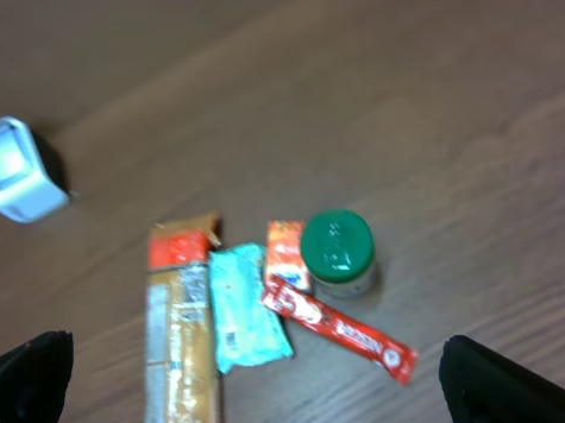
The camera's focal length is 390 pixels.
how far is the green lid at pixel (337, 238) in front of gripper along the direction its pointing
Options: 14.5 centimeters | 23.1 centimeters
=> 23.1 centimeters
What's the straight-line gap from fingertip to the teal packet at pixel (252, 342)?
Options: 21.4 centimeters | 46.2 centimeters | 31.4 centimeters
=> 31.4 centimeters
Give me the side offset to the green lid at pixel (337, 238), measured from the fingertips.
Options: 6.8 centimeters right | 6.8 centimeters left
=> 6.8 centimeters right
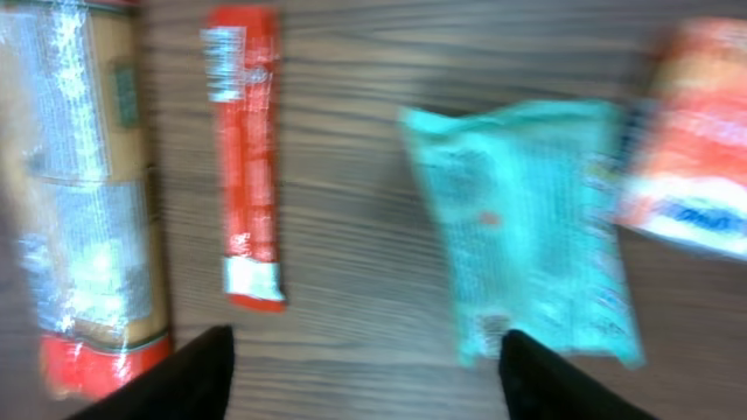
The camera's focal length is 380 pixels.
how far is the pasta package at pixel (76, 170) in front of gripper along the direction its pointing
Options: 4.0 centimeters | 6.4 centimeters | 2.5 centimeters | 10.2 centimeters
=> 10.2 centimeters
What's the straight-line gap from fingertip to the teal packet at pixel (515, 163)?
Options: 5.3 centimeters | 20.5 centimeters | 10.4 centimeters | 2.7 centimeters
=> 10.4 centimeters
Give me the side offset to the pasta package at pixel (76, 170), measured from the fingertips.
Options: 14.4 centimeters right | 14.4 centimeters left
=> 14.4 centimeters left
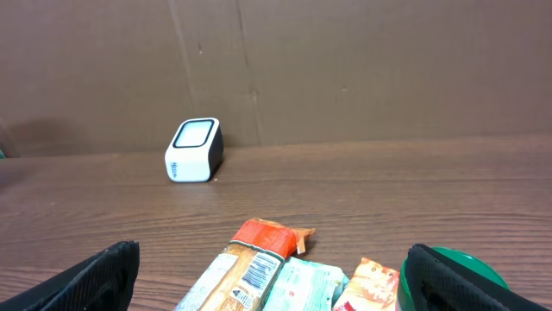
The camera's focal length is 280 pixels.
how far is the teal packet at pixel (311, 283) in front of gripper along the direction its pointing
Options: 7.3 centimeters | 12.3 centimeters
=> 12.3 centimeters
What's the straight-line gap from fingertip to the printed barcode at pixel (265, 263)?
Options: 83.7 centimeters | 166.7 centimeters | 21.1 centimeters | 42.0 centimeters
=> 21.1 centimeters
Give me the side offset to the teal packet at pixel (311, 283), measured from the fingertips.
Options: 3.6 centimeters left | 3.6 centimeters right
=> 3.6 centimeters right
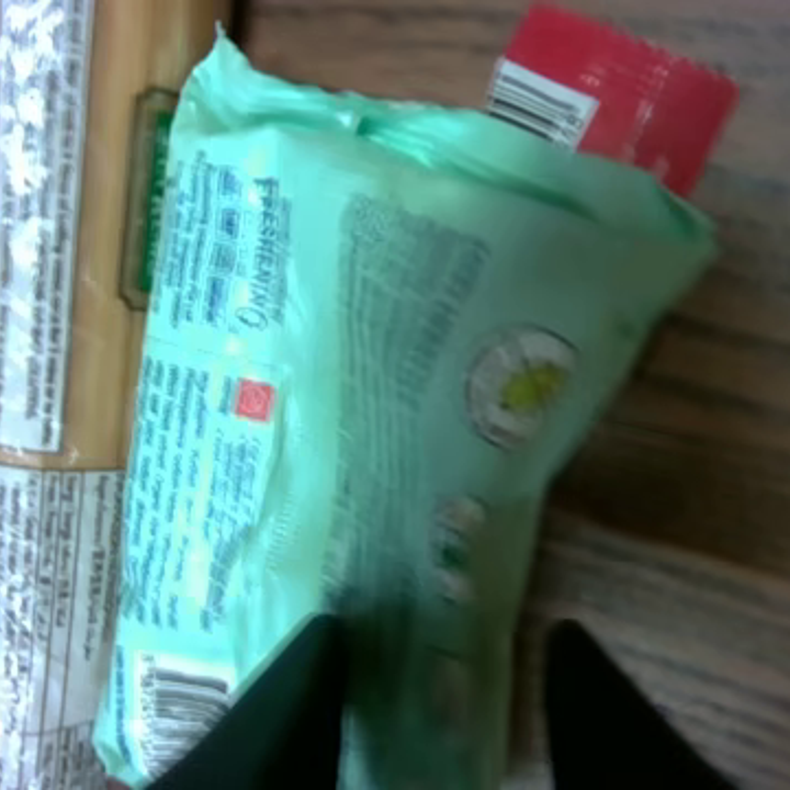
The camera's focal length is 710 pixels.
how far is the teal packet at pixel (418, 281) in front of gripper along the direction its pointing
Options: 3.2 centimeters | 1.5 centimeters
=> 1.5 centimeters
Give me the side offset to the teal packet at pixel (418, 281), measured from the fingertips.
=> 0.4 centimeters left.
